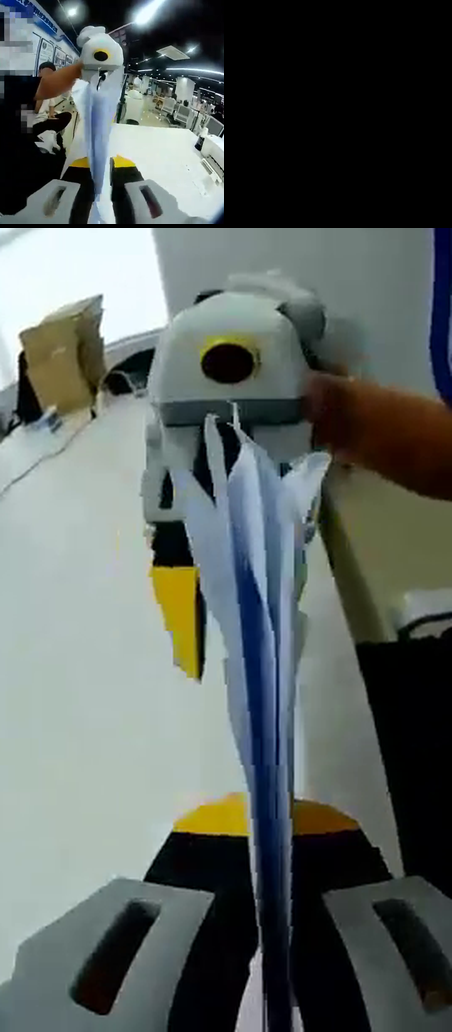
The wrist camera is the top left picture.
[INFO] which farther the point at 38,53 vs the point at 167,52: The point at 167,52.
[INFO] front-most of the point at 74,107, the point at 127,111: The point at 127,111.
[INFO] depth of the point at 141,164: 0.4 m.
